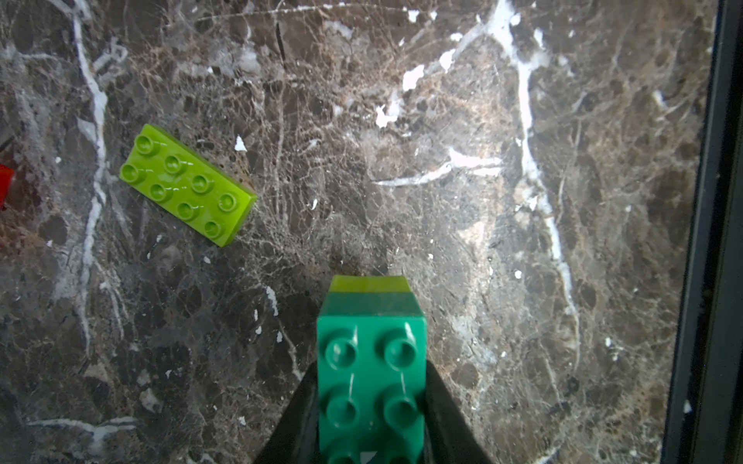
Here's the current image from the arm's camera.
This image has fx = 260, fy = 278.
How much up-down offset separates the green toy block @ column 371, row 360 from the TCP's approach line in the tool frame in centimeters? Tell me briefly.
The green toy block @ column 371, row 360 is 2.7 cm up.
What is the depth gap between the gripper fingertips and the long lime brick @ column 187, row 184, along the approach direction only in centimeters? Tell me briefly.
Approximately 7.0 cm.
What's the left-right and up-down distance between where the gripper is pointing and the long lime brick @ column 187, row 184 in centimeters? Reply in plain English.
Needs 9.4 cm to the left and 4.4 cm up to point at the long lime brick @ column 187, row 184.
depth from camera for the green toy block @ column 371, row 360
Give it in centimeters. Answer in a sentence.
The green toy block @ column 371, row 360 sits about 6.9 cm away.
